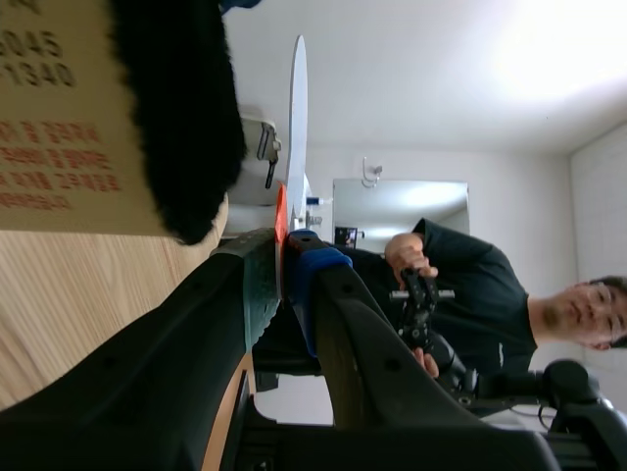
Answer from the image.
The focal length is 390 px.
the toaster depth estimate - not found
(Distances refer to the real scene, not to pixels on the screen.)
the point at (89, 154) → the point at (475, 194) length - 2.45 m
pixel of the fur - (181, 118)
camera range to the point at (530, 249) - 2.26 m
